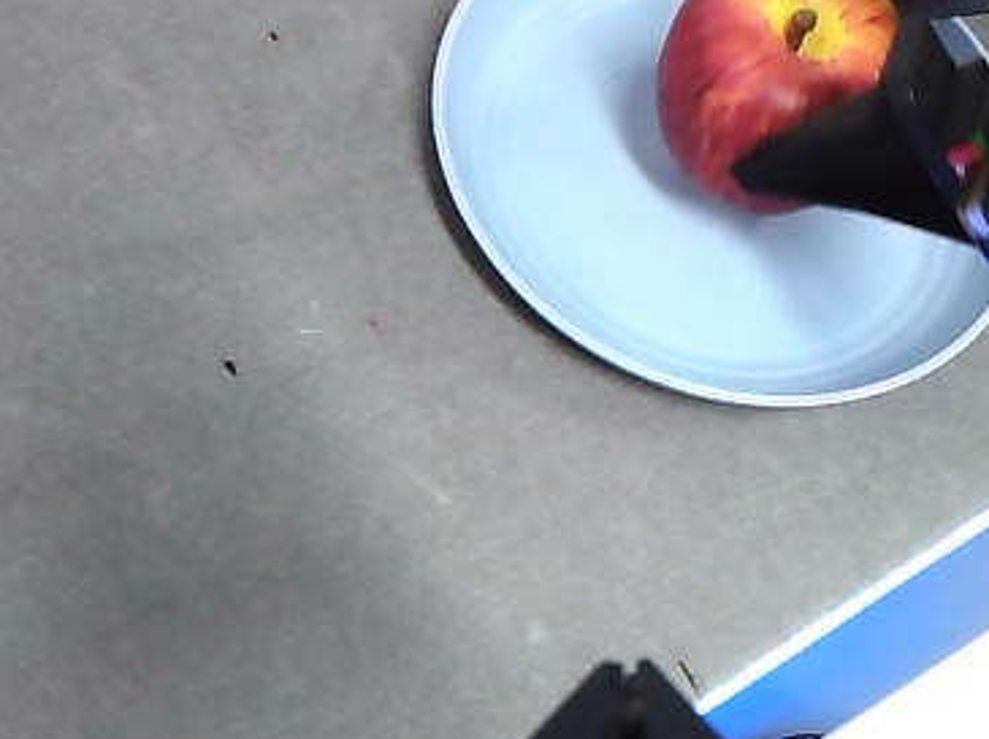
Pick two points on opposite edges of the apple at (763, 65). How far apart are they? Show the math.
Physical span ≈ 5.3 cm
Edges: (677, 12), (827, 105)
Apparent span = √((827 − 677)² + (105 − 12)²) = 176 px
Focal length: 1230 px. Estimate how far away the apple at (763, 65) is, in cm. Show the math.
Depth = focal length × physical span ÷ apparent span = 1230 × 5.3 ÷ 176 = 37.0 cm
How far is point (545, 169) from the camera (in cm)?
39.5
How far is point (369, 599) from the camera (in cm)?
33.5
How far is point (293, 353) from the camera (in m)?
0.359
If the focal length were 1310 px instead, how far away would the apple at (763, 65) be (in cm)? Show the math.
Depth = focal length × physical span ÷ apparent span = 1310 × 5.3 ÷ 176 = 39.4 cm
